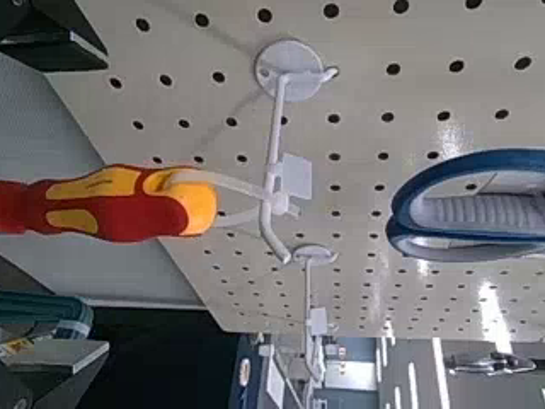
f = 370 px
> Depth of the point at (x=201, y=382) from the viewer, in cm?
Roughly 151.0 cm.
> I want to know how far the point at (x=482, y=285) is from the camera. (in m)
The camera is 0.333 m from the point at (x=482, y=285).
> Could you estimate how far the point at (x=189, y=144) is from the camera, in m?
Close to 0.231 m.
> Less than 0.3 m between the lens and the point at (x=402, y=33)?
Yes
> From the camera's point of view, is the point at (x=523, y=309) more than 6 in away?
Yes
